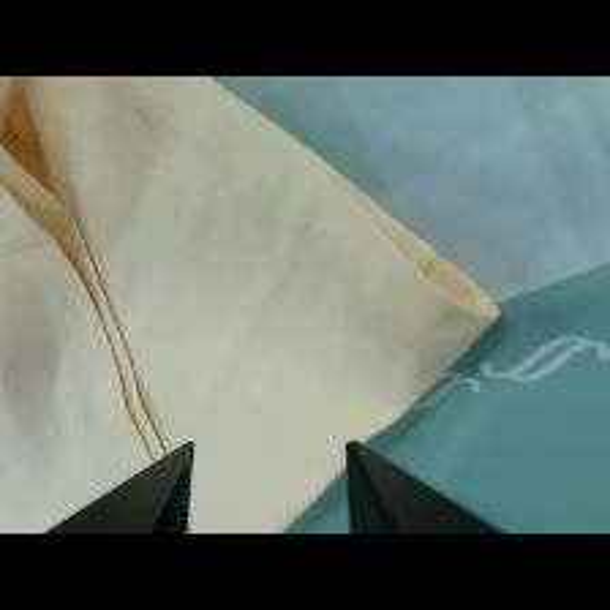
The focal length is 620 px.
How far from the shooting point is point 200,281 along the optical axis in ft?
0.80

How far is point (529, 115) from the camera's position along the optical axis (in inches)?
6.35

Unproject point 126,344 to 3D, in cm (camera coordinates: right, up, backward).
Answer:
(-6.2, -0.3, -28.1)

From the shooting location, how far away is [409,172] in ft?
0.60

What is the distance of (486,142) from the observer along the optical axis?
0.555 feet

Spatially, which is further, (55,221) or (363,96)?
(55,221)

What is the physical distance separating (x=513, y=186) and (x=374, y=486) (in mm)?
89

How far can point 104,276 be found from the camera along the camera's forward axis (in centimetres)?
27.3

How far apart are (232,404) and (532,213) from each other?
13.6 centimetres

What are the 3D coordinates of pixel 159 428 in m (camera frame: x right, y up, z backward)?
(-0.049, -0.042, -0.290)

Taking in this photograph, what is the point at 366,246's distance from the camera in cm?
19.7

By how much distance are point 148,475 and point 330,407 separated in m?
0.08

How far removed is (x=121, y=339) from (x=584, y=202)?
0.19m

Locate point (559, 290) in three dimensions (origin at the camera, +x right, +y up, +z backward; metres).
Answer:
(0.080, 0.013, -0.170)

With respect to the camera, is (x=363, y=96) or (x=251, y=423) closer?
(x=363, y=96)

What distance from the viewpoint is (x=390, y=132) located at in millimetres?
182

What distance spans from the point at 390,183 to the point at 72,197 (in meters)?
0.14

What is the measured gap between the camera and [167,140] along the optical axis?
0.739 ft

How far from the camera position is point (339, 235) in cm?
20.1

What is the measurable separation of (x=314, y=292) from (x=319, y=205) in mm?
30

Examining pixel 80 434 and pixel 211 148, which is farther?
pixel 80 434
